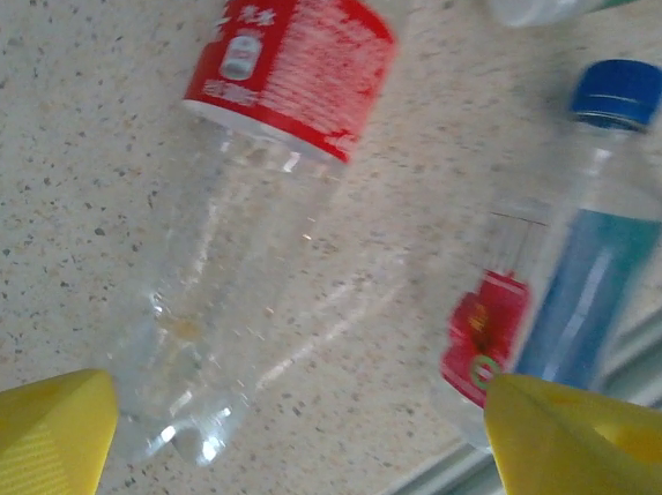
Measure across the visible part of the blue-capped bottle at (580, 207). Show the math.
True size: about 16.1 cm
Edges: (482, 445), (641, 63)
Size in the image = sqrt((641 - 482)^2 + (445 - 63)^2) = 414 px
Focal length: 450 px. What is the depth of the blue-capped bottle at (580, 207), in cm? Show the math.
Depth = focal length * true size / size in the image = 450 * 16.1 / 414 = 17.5 cm
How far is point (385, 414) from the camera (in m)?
0.226
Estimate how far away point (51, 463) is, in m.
0.071
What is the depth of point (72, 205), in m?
0.186
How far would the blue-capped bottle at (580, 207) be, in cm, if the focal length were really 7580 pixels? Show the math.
Depth = focal length * true size / size in the image = 7580 * 16.1 / 414 = 294.8 cm
